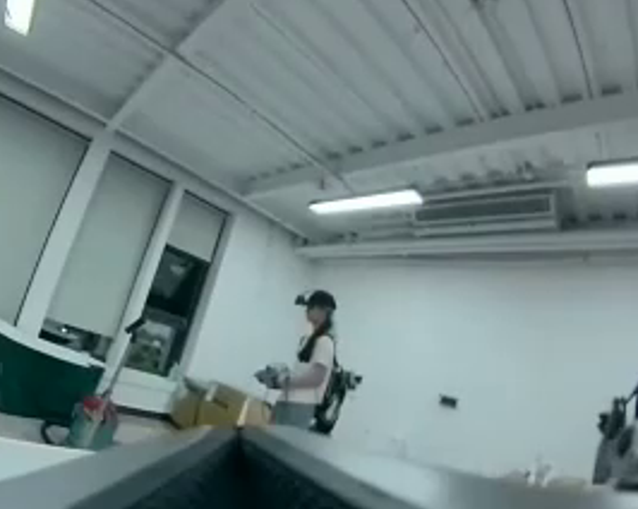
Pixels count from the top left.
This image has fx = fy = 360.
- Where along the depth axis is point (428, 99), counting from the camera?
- Around 2.39m.
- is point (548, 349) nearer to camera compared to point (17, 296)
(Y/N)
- N.
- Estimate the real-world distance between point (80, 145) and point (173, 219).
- I get 1.27m.
